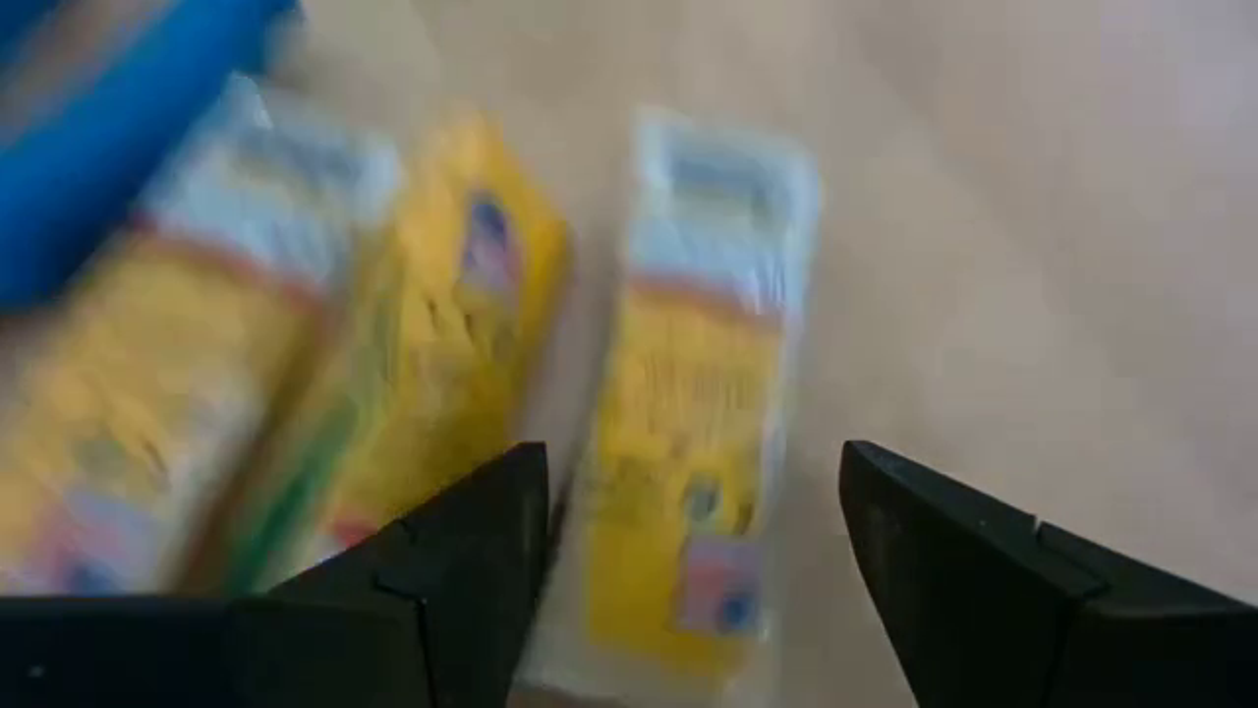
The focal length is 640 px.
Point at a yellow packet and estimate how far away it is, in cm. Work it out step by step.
Position in the image: (407, 412)
Edges: (337, 343), (510, 432)
Apparent size = sqrt((510 - 337)^2 + (432 - 343)^2) = 195 px
Actual size ≈ 3.0 cm
Depth = focal length * actual size / apparent size = 640 * 3.0 / 195 = 9.8 cm
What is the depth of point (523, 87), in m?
0.14
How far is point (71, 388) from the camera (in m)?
0.09
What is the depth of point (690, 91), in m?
0.14
